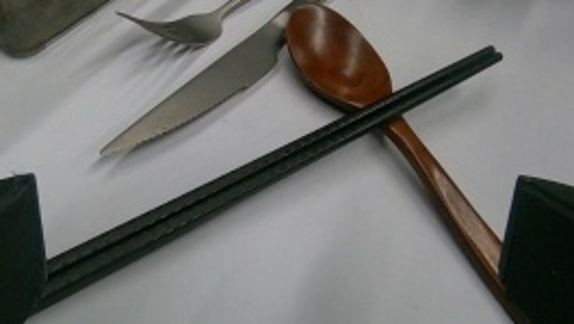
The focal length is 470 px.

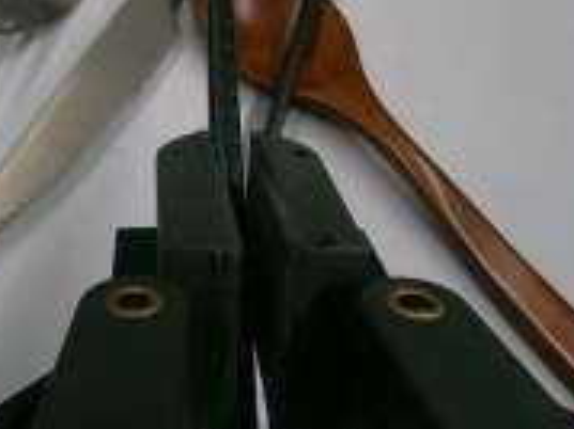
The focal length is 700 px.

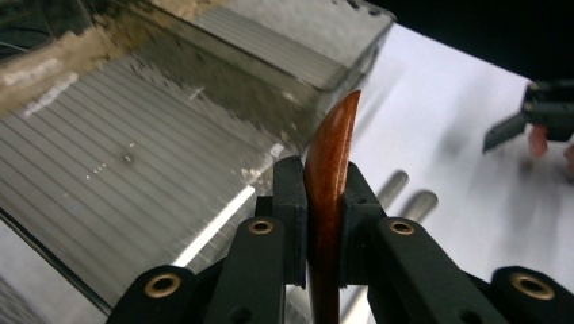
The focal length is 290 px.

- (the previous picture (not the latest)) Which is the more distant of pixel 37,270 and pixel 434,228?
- Pixel 434,228
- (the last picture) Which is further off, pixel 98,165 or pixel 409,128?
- Pixel 409,128
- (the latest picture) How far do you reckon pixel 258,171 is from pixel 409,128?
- 0.170 metres
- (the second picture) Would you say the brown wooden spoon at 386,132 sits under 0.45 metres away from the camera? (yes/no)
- Yes
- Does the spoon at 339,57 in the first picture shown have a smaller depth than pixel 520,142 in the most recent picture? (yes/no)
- Yes
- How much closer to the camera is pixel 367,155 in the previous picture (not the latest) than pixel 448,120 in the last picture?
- 0.120 metres
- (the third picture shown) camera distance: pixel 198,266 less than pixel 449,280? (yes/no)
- No
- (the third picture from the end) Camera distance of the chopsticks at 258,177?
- 0.174 metres
